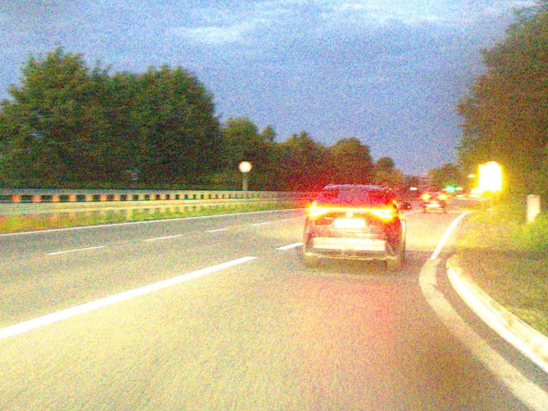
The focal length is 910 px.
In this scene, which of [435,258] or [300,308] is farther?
[435,258]

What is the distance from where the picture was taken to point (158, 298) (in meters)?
11.7

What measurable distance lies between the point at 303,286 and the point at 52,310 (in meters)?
4.57

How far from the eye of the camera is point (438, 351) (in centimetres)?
877

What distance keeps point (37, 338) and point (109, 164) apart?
7092 centimetres

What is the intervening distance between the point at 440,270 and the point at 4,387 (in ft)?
38.0

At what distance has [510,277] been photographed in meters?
14.9

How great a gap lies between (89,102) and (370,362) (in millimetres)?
63538

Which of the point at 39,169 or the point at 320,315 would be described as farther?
the point at 39,169

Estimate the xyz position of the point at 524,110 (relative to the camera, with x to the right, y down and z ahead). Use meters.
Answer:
(10.87, -3.95, 40.15)

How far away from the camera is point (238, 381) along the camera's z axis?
7075 millimetres

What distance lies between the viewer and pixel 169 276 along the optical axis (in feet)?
47.3

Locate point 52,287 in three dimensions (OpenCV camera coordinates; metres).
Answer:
(-3.07, 1.08, 12.42)

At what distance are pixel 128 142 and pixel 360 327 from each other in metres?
68.5

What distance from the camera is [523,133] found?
137ft

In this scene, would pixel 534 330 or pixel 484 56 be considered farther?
pixel 484 56

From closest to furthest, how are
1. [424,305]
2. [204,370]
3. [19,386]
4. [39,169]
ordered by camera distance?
1. [19,386]
2. [204,370]
3. [424,305]
4. [39,169]

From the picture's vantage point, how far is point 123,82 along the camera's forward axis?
7774 centimetres

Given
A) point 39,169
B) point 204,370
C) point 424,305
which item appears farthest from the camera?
point 39,169

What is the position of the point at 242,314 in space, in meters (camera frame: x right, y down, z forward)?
(-0.37, 1.20, 10.55)

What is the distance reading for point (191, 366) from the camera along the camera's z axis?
7.59 m

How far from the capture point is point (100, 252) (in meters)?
18.1

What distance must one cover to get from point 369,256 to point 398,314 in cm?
572
